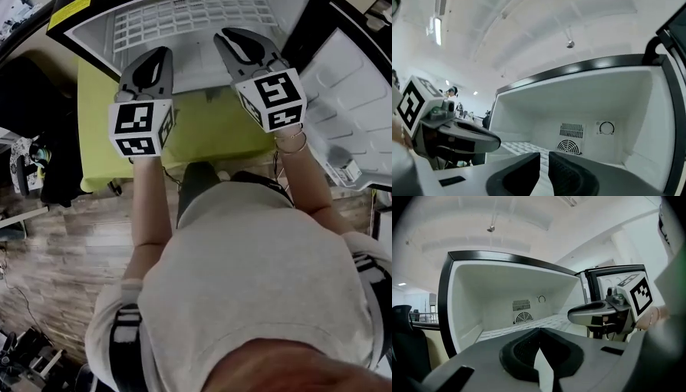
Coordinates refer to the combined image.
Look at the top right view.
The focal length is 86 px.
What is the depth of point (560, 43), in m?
2.080
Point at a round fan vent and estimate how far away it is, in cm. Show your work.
Location: (570, 146)
Endpoints: (558, 143), (578, 148)
Apparent span = sqrt((578 - 558)**2 + (148 - 143)**2) = 21 px
True span ~ 7.3 cm
Distance = focal length * true span / apparent span = 86 * 7.3 / 21 = 29.9 cm
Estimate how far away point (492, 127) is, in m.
0.252
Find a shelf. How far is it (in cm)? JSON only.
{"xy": [517, 147], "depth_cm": 25.7}
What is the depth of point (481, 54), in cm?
255.9
